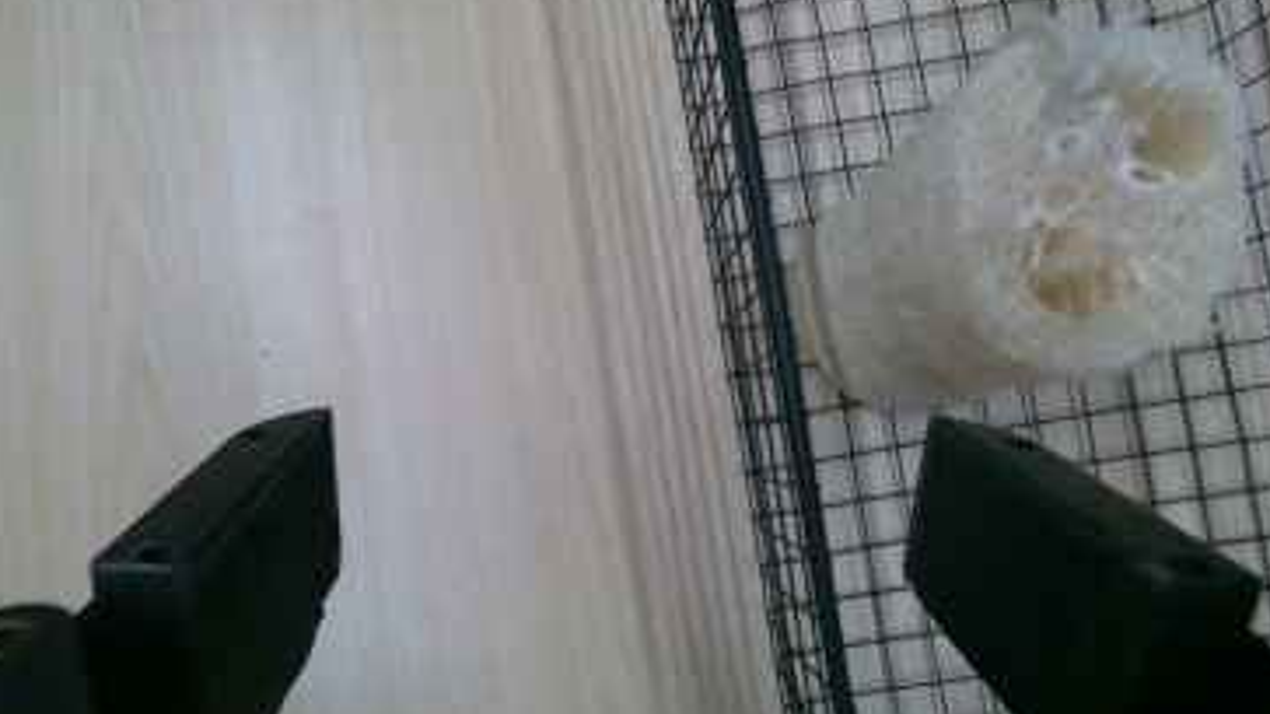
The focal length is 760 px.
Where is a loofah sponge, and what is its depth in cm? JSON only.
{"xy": [1019, 264], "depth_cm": 13.1}
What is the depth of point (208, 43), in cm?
23.3
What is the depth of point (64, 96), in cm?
23.5
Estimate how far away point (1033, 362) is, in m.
0.134
